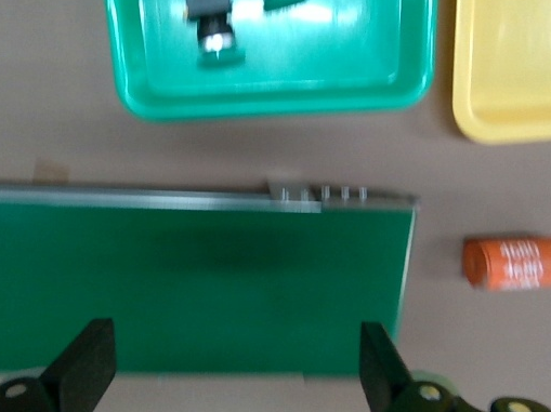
the shallow yellow plastic tray at (534, 2) side relative to gripper (left/right) = right
fingertip approach distance the matching green plastic tray at (351, 49) (cm) = 20
camera depth of the shallow yellow plastic tray at (534, 2) (cm) = 35
offset from gripper axis to the matching green plastic tray at (351, 49) (cm) = right by 8, up by 15
the shallow yellow plastic tray at (534, 2) up/down offset (gripper frame) (cm) = up by 19
